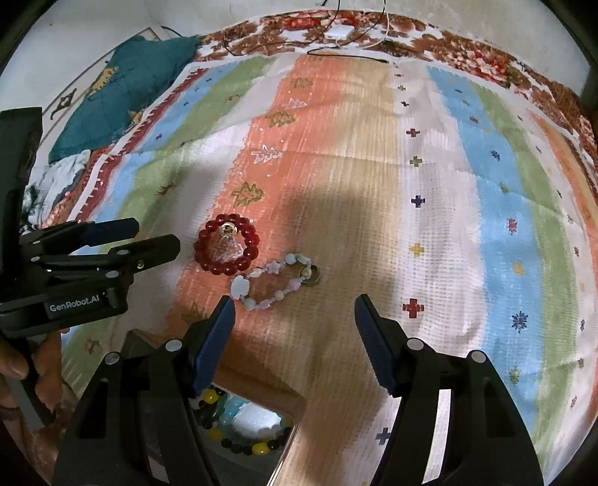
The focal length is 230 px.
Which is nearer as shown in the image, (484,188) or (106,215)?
(484,188)

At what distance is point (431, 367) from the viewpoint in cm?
6.0

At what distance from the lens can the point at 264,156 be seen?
0.933 feet

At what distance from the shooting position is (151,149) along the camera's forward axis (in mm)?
349

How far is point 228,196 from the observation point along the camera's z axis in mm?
263

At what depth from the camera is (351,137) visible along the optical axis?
0.276 metres

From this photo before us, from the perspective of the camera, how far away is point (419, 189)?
22.8 centimetres

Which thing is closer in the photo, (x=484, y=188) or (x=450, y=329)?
(x=450, y=329)

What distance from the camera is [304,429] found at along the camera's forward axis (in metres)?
0.144

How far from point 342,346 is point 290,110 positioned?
0.331 m

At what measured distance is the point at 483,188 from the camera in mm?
210

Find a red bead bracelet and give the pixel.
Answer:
(225, 248)

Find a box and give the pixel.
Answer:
(265, 462)

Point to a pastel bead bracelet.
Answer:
(270, 282)

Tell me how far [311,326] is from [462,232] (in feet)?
0.591

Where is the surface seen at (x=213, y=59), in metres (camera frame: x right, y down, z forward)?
(-0.271, -0.596, 0.522)

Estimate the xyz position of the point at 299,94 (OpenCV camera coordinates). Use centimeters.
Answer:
(0.2, -26.7, 34.5)

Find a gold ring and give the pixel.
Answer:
(227, 229)

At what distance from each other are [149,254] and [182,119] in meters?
0.398

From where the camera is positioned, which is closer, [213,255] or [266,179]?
[213,255]

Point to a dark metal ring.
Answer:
[313,276]

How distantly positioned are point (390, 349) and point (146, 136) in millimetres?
558
